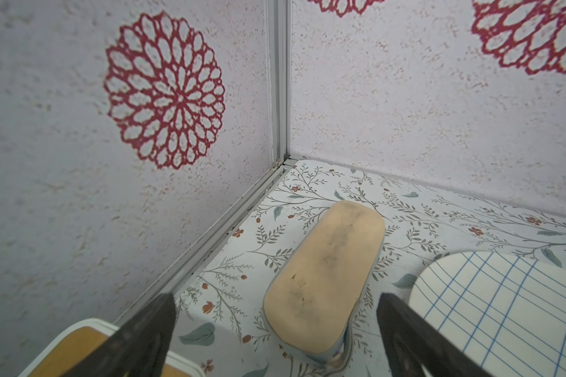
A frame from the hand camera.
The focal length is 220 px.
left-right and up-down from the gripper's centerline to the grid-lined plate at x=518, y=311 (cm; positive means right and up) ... (23.4, -10.9)
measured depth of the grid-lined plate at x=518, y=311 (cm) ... 20.8
